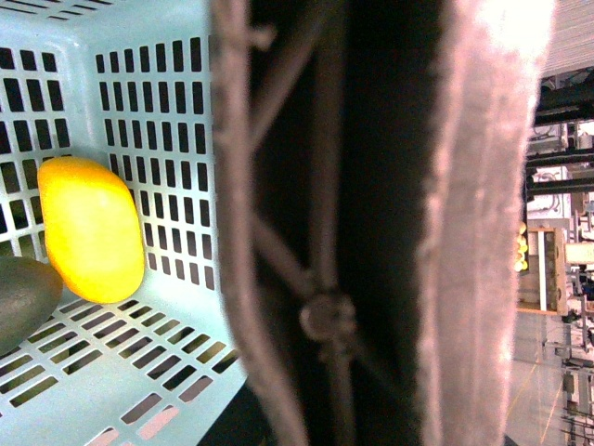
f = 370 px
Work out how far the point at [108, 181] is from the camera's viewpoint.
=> 27.4 cm.
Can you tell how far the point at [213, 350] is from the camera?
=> 26.5 cm.
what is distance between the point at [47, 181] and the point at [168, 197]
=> 8.1 cm.
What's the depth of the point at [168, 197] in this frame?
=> 28.2 cm.
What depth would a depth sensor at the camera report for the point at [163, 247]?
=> 29.9 cm.
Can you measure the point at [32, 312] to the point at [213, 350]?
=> 12.2 cm.
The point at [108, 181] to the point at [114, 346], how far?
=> 12.0 cm.
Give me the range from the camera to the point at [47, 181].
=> 25.7 cm.
